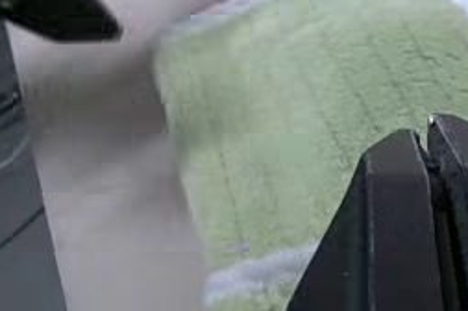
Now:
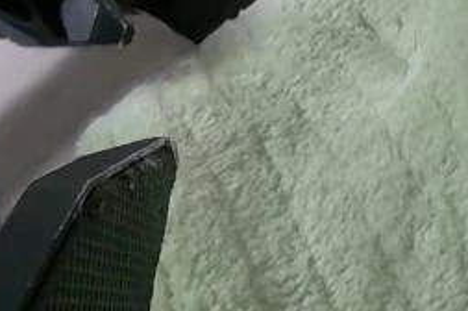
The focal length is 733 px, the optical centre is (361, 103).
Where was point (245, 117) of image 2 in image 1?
moved
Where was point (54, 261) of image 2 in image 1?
on the gripper
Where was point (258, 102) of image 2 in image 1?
moved
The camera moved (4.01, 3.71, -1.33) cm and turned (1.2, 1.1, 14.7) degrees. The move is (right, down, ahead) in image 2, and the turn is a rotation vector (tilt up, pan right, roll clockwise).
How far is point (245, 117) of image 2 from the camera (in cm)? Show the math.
Same point in image 1: it moved, so can't triangulate
Estimated depth ≈ 17.6 cm
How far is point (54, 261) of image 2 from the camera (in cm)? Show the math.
Same point in image 1: it moves with the camera, so can't triangulate
Estimated depth ≈ 6.4 cm
